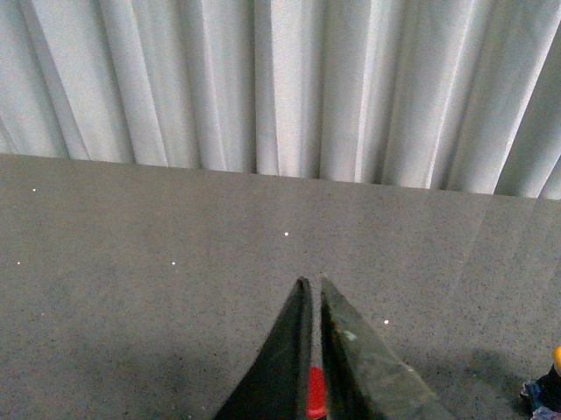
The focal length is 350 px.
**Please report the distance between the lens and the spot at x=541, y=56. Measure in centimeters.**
approximately 51.8 cm

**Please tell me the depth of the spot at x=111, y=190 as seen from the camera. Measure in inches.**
approximately 27.0 in

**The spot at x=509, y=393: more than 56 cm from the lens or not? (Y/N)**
N

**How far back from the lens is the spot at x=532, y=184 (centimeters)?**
approximately 65.1 cm

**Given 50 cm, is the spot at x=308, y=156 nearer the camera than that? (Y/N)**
N

